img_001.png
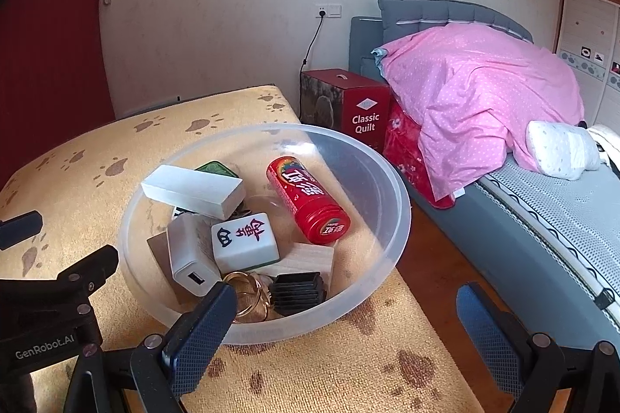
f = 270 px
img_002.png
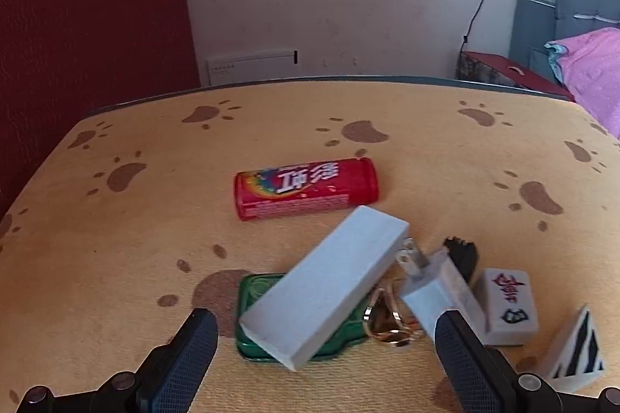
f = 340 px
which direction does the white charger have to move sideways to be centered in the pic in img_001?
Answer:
right
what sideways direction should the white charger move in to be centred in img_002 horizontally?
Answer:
left
